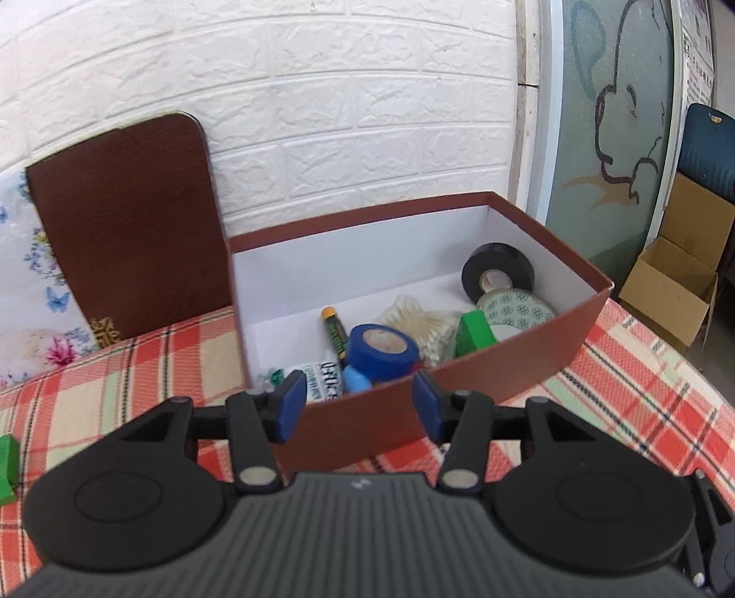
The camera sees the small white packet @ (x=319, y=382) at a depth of 26 centimeters.
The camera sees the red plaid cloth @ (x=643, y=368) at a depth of 26 centimeters.
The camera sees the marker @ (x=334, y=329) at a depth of 32 centimeters.
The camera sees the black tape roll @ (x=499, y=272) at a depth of 32 centimeters.
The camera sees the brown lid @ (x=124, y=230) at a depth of 30 centimeters.
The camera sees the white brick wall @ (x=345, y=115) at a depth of 37 centimeters.
